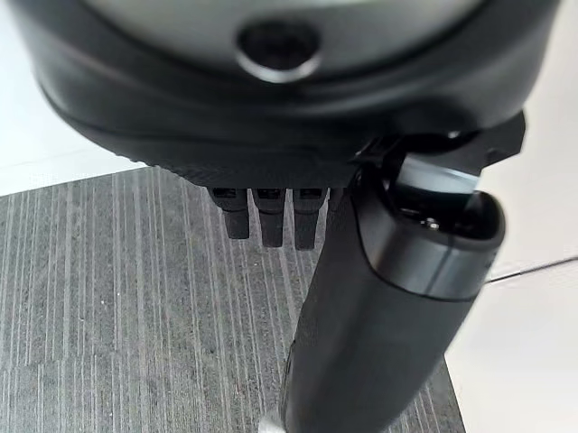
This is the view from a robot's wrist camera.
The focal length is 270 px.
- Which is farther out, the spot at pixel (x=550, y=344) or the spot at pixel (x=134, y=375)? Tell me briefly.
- Looks like the spot at pixel (x=134, y=375).
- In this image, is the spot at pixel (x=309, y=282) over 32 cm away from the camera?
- yes
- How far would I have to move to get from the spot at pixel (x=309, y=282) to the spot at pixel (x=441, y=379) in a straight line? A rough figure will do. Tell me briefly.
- I'd say 30 cm.
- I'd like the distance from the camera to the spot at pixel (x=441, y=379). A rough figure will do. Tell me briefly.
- Approximately 50 cm.
